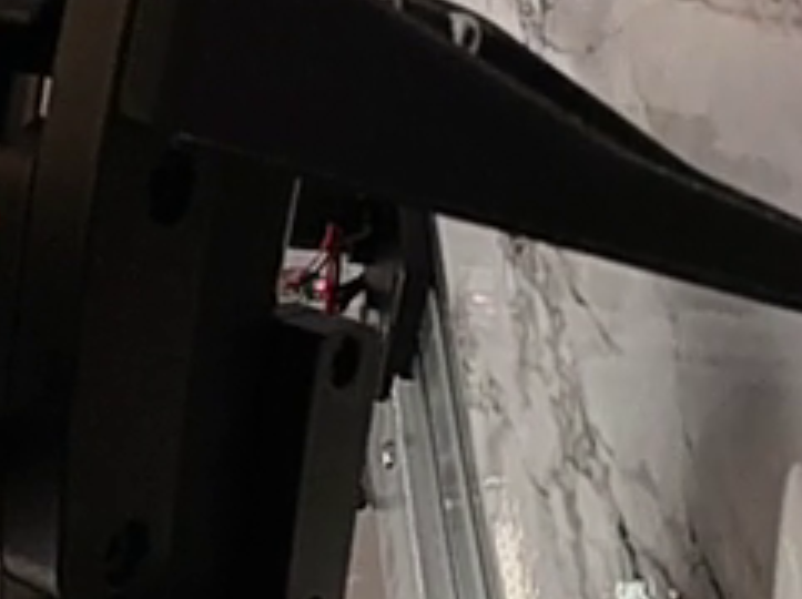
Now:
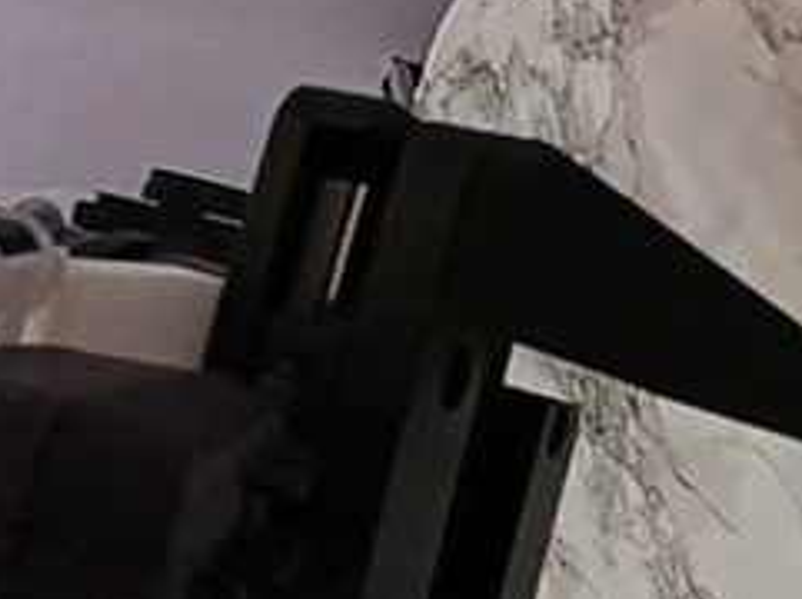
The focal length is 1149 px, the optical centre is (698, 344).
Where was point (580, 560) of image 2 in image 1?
[507, 401]
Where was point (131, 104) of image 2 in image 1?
out of view
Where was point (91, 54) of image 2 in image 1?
out of view
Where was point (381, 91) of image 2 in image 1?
out of view
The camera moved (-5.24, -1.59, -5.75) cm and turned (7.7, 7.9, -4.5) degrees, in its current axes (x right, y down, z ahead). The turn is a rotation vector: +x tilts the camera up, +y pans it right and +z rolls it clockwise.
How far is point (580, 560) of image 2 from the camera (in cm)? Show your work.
Match in image 1: (507, 401)
Lens distortion: small
Without the rotation = (507, 401) rotated by (-7.7, -7.9, 4.5) degrees = (325, 540)
Parallax in x = 325 - 580 = -255 px
Pixels from centre = 325 - 698 = -373 px
Depth = (focal length * move right - pixels from centre * move ahead) / parallax = (1149 * (-5.24) - (-373) * (-5.75)) / (-255) = (-6020.76 - 2144.75) / (-255) = -8165.51 / (-255) = 32.0 cm
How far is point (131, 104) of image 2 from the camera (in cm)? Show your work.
Match in image 1: out of view, so can't triangulate
Depth by eye: about 61.2 cm
